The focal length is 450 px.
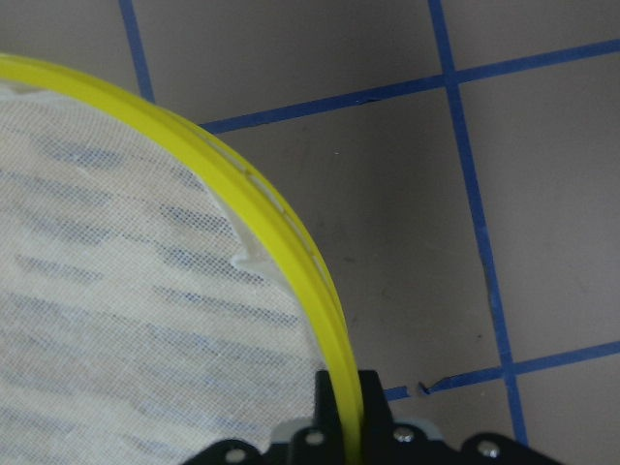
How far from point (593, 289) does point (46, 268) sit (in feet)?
1.25

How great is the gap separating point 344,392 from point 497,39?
0.33m

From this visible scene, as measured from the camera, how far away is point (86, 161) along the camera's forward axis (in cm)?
14.4

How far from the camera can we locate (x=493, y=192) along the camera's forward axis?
1.171ft

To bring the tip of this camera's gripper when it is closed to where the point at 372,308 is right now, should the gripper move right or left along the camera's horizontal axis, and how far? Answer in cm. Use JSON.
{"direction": "right", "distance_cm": 3.5}

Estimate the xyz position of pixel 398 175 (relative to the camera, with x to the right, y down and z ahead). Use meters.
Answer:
(0.066, -0.043, 0.356)

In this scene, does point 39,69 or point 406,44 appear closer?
point 39,69

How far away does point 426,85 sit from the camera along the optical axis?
0.35 m

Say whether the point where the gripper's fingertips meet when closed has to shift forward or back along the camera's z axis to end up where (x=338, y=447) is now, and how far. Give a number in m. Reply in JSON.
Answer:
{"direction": "back", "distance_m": 0.050}

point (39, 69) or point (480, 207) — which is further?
point (480, 207)

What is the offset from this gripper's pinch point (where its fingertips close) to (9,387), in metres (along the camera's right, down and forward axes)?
(-0.123, -0.002, 0.002)

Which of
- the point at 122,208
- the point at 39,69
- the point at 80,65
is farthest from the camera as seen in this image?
the point at 80,65

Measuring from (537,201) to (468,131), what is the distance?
3.09 inches

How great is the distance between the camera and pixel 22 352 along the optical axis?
160 mm

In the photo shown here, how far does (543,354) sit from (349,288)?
0.17 meters

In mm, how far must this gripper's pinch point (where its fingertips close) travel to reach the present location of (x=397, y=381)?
222

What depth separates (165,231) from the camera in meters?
0.15

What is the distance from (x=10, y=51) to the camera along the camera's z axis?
349 millimetres

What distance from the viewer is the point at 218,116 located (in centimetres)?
35.3

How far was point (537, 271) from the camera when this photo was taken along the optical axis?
1.182 feet

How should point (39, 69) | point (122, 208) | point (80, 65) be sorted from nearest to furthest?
1. point (39, 69)
2. point (122, 208)
3. point (80, 65)

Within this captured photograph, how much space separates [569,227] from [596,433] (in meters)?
0.17

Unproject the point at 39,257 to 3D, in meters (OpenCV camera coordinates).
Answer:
(-0.095, 0.010, 0.154)

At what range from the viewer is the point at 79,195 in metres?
0.15

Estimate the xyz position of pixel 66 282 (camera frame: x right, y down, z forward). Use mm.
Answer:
(-86, 18, 154)

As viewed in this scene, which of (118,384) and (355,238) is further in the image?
(355,238)

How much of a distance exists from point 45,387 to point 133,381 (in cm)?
3.3
